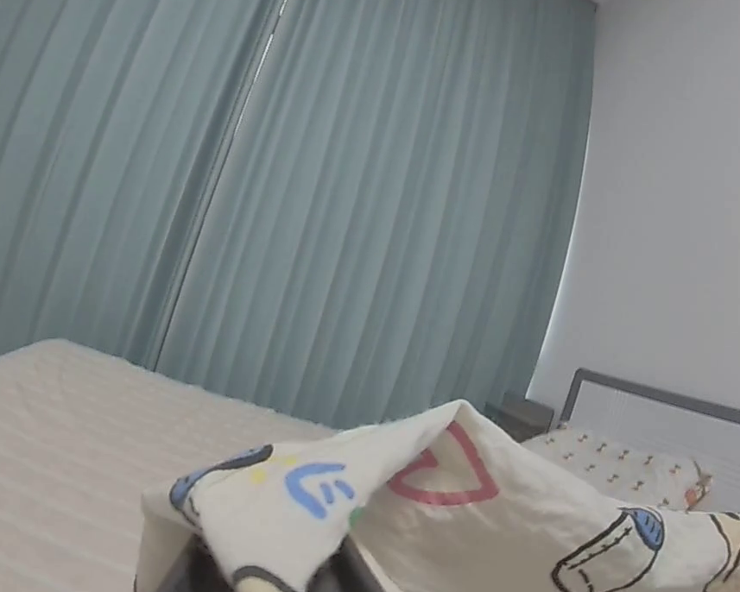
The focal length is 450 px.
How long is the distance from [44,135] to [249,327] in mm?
1160

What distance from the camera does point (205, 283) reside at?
1.655m

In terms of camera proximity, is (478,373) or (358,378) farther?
(478,373)

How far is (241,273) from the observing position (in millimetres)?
1699

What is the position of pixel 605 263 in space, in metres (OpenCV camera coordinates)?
(1.055, -0.122, 1.945)

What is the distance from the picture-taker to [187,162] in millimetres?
1597

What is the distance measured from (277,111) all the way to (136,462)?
1438 millimetres

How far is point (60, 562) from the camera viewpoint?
1.412 ft

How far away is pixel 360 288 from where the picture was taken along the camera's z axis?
1.860 m

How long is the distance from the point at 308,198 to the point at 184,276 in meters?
0.588

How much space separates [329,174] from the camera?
5.874ft

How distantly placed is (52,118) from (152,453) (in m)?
1.444

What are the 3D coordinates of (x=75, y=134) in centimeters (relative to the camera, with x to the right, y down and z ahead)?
(-115.1, -63.5, 144.3)

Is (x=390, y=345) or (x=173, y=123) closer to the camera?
(x=173, y=123)

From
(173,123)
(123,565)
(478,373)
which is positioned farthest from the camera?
(478,373)

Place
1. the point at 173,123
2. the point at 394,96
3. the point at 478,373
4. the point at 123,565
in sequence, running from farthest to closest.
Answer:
the point at 478,373, the point at 394,96, the point at 173,123, the point at 123,565

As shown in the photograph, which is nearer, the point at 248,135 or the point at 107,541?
the point at 107,541

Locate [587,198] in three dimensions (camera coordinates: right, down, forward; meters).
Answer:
(1.090, -0.450, 2.143)

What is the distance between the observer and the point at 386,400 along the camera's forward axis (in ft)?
6.324

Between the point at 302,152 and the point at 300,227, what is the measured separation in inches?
12.25

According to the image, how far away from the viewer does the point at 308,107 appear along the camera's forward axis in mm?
1747

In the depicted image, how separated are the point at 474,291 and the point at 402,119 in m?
0.823

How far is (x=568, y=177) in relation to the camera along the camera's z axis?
7.196 ft
